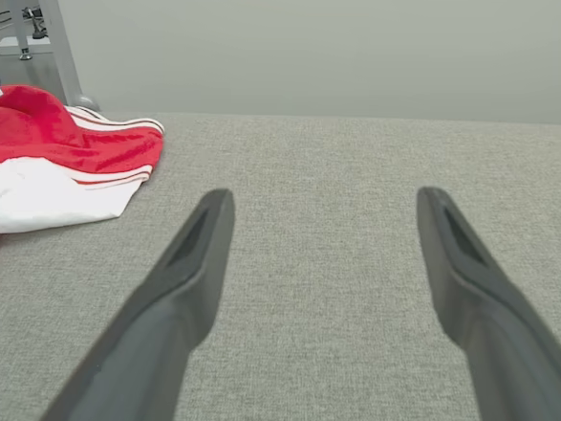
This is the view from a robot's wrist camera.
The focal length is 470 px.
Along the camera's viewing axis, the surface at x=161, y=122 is 0.439 m out.
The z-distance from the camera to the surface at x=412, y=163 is 0.372 m.
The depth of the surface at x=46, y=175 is 0.310 m.
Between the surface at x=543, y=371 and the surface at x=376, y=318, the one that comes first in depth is the surface at x=543, y=371.
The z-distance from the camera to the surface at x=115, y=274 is 0.283 m.
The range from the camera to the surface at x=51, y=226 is 0.308 m.
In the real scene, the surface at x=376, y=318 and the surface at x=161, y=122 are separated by 0.284 m, point to point.
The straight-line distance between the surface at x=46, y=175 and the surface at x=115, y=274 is 0.086 m.
